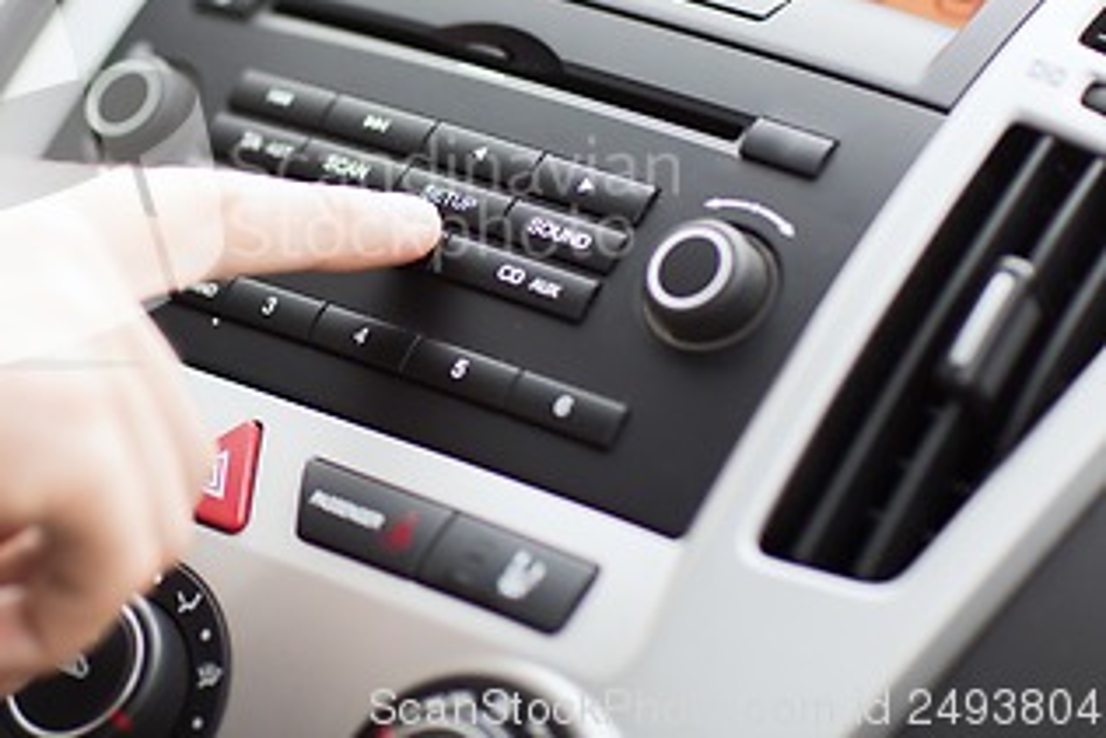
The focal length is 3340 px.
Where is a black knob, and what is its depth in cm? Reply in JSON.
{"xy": [484, 711], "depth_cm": 67.6}
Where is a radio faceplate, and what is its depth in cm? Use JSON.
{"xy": [516, 208], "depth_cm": 73.7}
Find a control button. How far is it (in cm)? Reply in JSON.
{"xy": [509, 575], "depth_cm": 69.1}
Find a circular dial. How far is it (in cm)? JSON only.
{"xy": [708, 285], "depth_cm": 70.4}
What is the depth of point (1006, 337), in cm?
68.2
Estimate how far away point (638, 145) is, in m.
0.741
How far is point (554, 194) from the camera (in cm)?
73.9
